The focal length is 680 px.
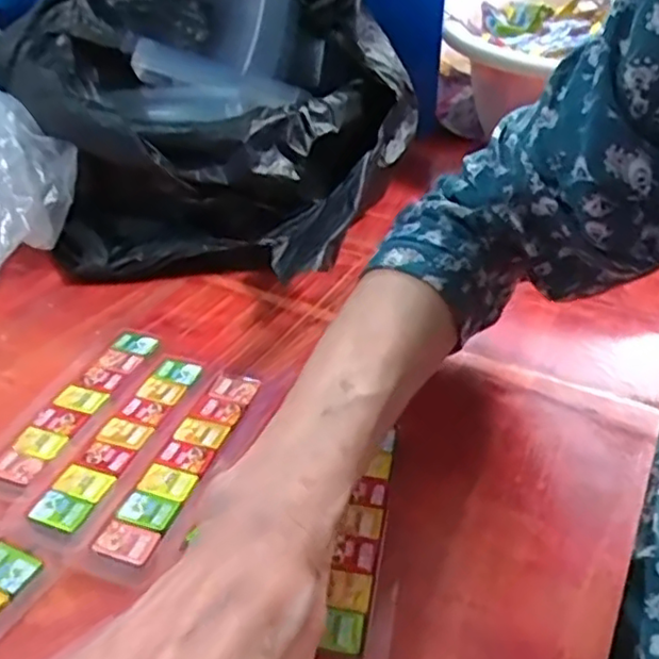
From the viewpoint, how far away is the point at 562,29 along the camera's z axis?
1.850 feet

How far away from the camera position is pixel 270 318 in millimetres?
442

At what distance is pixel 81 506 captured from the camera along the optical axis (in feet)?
1.030

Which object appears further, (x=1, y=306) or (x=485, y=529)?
(x=1, y=306)

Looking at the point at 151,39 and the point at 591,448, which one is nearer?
the point at 591,448

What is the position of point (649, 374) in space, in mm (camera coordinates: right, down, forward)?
(254, 35, 539)

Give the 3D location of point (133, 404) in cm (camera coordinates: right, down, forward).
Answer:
(-10.6, 4.0, 36.8)

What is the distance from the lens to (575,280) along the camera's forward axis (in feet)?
1.128

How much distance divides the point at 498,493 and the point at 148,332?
23.2 cm

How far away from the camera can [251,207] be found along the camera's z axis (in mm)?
444

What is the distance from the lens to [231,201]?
17.25 inches

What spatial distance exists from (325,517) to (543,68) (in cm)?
46.6

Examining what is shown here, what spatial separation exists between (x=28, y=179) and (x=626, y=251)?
1.207 ft

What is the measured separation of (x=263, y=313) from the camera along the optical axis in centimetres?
44.6

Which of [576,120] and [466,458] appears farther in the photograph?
[466,458]

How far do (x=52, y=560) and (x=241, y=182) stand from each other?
9.67 inches

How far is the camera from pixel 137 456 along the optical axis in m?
0.337

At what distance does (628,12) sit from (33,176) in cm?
36.9

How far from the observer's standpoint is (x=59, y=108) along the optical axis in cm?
43.2

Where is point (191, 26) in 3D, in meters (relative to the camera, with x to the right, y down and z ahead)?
(-0.106, -0.232, 0.507)

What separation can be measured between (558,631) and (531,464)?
0.086 metres

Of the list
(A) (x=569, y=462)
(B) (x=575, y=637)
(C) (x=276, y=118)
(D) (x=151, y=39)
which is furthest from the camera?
(D) (x=151, y=39)

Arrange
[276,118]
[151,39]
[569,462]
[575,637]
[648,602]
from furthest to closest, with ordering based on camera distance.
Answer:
1. [151,39]
2. [276,118]
3. [569,462]
4. [648,602]
5. [575,637]
